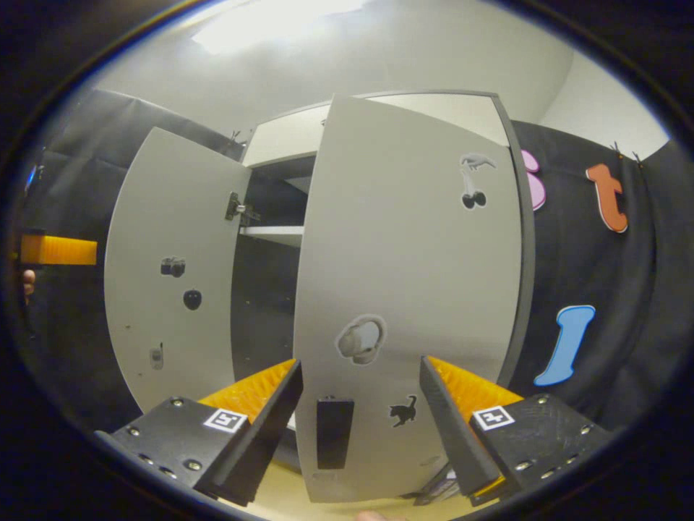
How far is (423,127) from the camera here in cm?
21.0

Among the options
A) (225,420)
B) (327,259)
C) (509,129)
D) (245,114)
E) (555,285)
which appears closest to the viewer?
(225,420)

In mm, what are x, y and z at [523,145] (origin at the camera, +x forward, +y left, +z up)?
(485, -536, 414)

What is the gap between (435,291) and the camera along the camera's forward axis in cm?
21.3

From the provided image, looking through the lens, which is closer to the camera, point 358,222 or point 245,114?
point 358,222

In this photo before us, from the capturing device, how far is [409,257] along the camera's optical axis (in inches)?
8.27

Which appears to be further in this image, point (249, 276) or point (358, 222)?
point (249, 276)

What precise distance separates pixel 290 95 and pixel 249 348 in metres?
1.971

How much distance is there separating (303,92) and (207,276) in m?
1.855

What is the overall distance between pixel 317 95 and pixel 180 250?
1.774 m

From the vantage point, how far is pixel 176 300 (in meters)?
0.308

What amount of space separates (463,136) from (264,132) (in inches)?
16.59

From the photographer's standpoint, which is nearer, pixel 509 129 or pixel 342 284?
pixel 342 284

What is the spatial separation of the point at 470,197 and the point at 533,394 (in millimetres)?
766

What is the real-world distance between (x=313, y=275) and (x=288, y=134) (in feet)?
1.224

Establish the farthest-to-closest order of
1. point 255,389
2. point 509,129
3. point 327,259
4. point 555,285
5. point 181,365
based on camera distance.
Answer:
1. point 555,285
2. point 181,365
3. point 509,129
4. point 327,259
5. point 255,389

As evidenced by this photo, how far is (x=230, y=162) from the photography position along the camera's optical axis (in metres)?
0.380

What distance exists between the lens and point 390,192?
0.678ft

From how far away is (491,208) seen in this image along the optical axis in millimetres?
222

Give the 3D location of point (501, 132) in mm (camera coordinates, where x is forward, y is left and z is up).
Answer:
(244, -227, 223)

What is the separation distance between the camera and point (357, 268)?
0.204 metres

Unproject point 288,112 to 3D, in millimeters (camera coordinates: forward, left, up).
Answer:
(419, 139, 380)

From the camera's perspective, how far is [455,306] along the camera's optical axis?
216 millimetres
